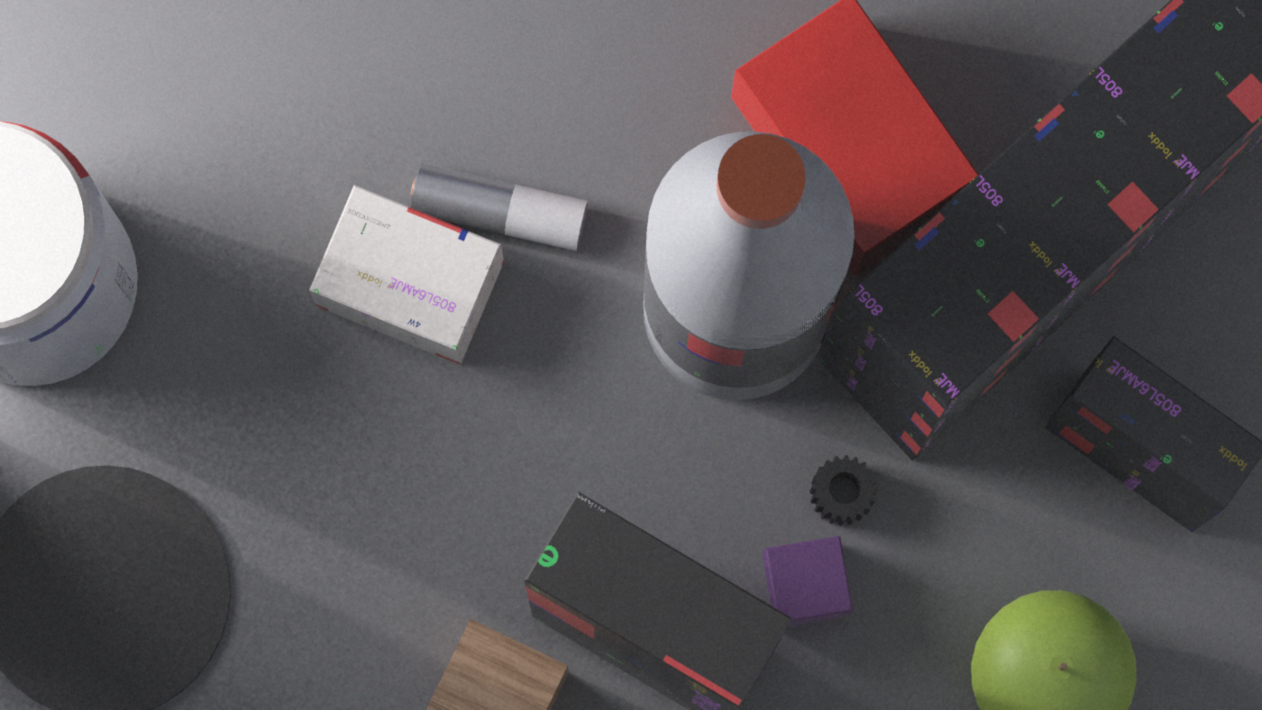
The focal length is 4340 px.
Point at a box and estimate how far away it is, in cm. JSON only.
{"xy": [1156, 436], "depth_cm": 167.0}
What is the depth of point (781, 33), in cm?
179.1
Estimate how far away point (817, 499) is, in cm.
174.8
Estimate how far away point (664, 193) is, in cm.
158.4
